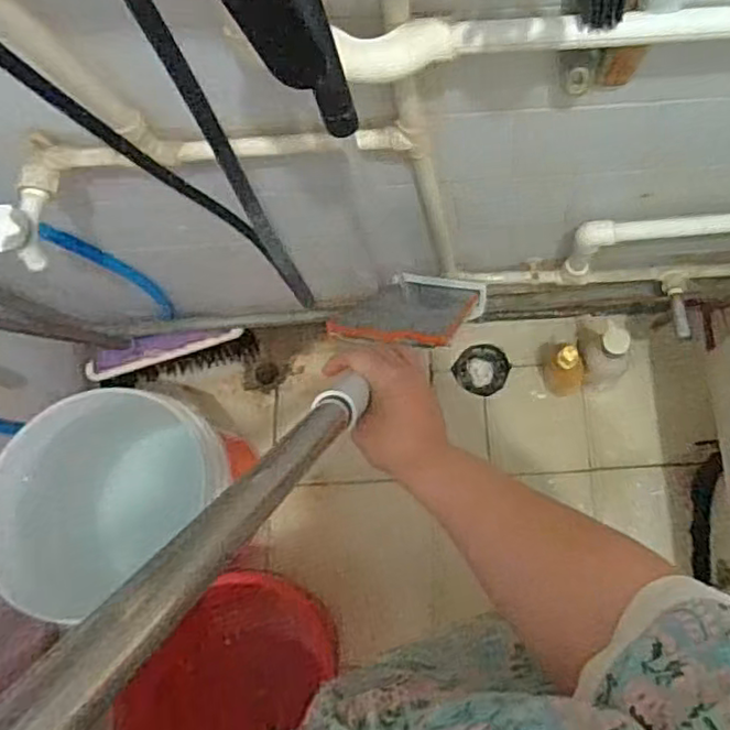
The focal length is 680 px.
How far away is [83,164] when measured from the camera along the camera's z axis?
28.46 inches

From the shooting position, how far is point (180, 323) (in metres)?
1.30

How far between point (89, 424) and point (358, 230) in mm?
550

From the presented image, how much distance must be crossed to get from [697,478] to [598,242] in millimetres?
633

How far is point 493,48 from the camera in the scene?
48.2 cm

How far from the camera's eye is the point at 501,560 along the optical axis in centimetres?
42.9

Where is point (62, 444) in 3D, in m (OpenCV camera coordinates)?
(-0.443, 0.102, 1.183)

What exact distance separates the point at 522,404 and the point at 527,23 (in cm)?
96.6

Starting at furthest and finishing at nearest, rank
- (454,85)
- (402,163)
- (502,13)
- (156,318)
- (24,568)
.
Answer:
(156,318)
(24,568)
(402,163)
(454,85)
(502,13)

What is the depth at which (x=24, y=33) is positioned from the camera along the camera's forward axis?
1.723 feet

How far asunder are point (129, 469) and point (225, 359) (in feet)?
0.96

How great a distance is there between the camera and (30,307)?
1150 mm

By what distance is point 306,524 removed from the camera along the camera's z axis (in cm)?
137.2

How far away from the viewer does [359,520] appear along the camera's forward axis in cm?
135.5

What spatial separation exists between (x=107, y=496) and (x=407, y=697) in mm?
915

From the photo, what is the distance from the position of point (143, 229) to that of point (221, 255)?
133 mm

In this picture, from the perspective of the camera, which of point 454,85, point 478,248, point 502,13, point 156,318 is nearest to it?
point 502,13

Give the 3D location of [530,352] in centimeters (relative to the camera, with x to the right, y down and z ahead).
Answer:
(33.7, -2.9, 134.9)

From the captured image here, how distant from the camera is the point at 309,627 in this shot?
1165 mm

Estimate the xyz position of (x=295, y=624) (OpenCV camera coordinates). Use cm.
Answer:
(-8.8, 37.9, 116.3)

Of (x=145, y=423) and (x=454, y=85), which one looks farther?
(x=145, y=423)

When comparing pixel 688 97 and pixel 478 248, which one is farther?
pixel 478 248

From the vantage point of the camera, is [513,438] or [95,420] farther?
[513,438]
